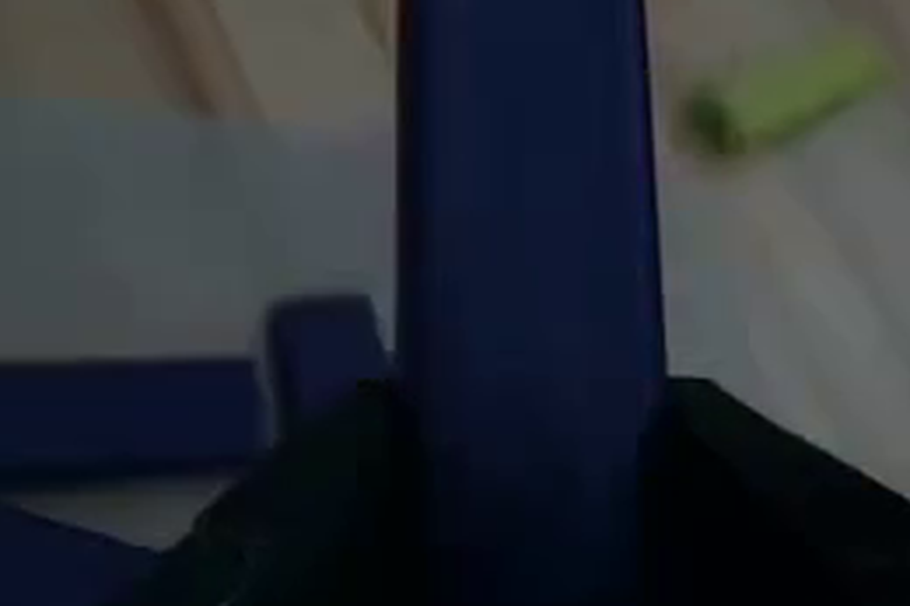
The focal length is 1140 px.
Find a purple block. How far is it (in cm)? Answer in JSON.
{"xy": [516, 295], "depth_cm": 10.2}
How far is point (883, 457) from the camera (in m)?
0.323
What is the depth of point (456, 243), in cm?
10.3
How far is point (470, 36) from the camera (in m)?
0.109
